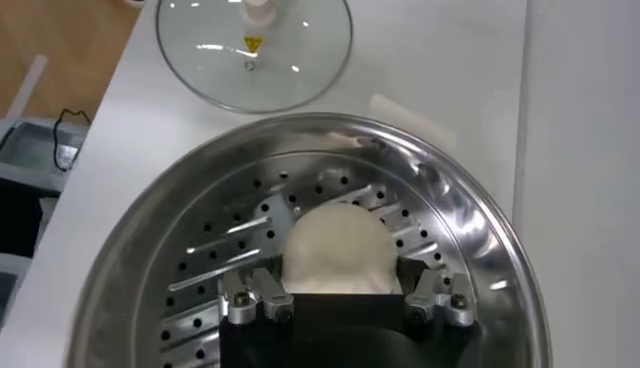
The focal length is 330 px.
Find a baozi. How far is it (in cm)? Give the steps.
Pixel: (338, 248)
Endpoints: (285, 248), (396, 248)
Span in pixels = 396 − 285 = 111 px
Real span ≈ 7.8 cm
Depth = focal length × real span / span in pixels = 330 × 7.8 / 111 = 23.2 cm
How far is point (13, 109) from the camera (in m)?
1.17
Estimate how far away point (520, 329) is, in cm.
22.0
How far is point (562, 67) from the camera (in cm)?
46.6
